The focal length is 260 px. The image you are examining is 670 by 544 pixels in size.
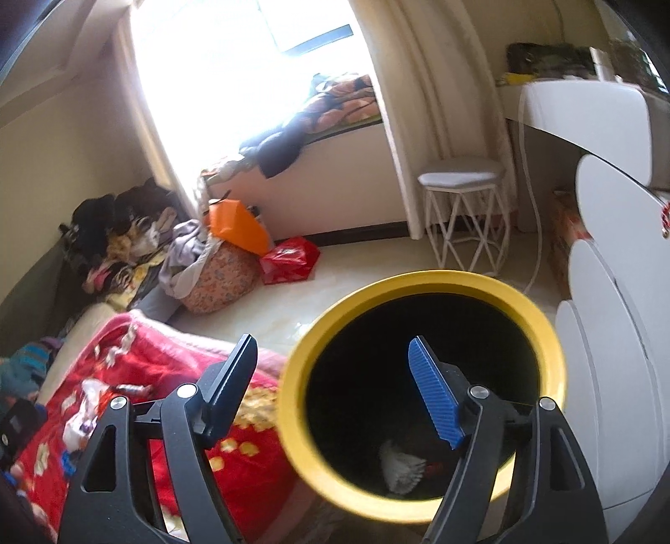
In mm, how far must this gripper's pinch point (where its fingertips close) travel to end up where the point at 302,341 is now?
157

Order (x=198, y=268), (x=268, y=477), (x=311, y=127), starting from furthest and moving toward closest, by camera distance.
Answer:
(x=198, y=268) → (x=311, y=127) → (x=268, y=477)

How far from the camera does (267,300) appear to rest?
54.61 inches

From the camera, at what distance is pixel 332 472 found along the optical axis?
157 mm

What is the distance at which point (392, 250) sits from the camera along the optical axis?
135.7 cm

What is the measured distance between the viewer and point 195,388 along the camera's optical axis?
7.1 centimetres

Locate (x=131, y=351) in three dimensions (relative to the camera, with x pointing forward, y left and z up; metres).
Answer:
(0.424, 0.450, -0.170)

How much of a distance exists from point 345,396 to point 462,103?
1.13 m

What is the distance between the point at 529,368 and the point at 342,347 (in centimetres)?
21.2

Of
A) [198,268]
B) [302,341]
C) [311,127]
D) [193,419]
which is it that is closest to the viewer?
[193,419]

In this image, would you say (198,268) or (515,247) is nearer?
(515,247)

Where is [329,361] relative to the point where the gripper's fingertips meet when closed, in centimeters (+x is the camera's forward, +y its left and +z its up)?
(15.3, 0.5, -6.2)

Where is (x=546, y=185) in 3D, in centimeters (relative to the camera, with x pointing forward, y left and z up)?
(82.3, -97.9, 41.4)

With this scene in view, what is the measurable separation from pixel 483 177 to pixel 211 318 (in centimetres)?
155.1

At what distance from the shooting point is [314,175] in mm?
1364

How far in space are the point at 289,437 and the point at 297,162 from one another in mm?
1396

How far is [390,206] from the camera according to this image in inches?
52.61

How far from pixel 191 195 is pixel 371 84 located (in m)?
1.39

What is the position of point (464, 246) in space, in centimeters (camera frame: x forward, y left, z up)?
(111.8, -62.7, 13.7)

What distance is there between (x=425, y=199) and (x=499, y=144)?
0.44m

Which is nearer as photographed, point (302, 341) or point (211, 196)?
point (302, 341)

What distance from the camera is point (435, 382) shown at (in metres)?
0.08

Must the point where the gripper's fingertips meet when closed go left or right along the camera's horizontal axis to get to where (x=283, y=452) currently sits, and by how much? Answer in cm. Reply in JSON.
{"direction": "left", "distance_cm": 5.2}

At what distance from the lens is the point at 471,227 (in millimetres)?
1160

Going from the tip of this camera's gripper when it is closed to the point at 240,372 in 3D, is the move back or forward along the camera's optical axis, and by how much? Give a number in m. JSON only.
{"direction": "back", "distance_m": 0.037}

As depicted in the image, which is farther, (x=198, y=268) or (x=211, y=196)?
(x=211, y=196)

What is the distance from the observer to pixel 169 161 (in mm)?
1396
